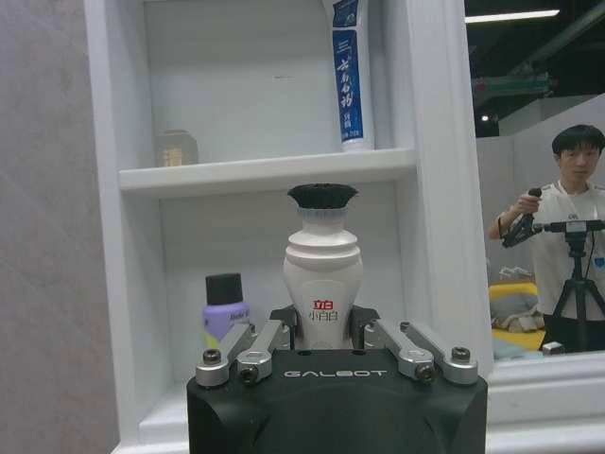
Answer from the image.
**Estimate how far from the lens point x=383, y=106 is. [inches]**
15.5 inches.

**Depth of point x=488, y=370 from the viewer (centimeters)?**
28.9 centimeters.

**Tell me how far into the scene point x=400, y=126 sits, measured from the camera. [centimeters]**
35.2 centimeters.

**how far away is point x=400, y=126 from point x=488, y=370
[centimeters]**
22.5 centimeters.

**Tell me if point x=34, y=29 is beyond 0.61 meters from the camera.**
Nope.

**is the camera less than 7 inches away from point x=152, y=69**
Nope.

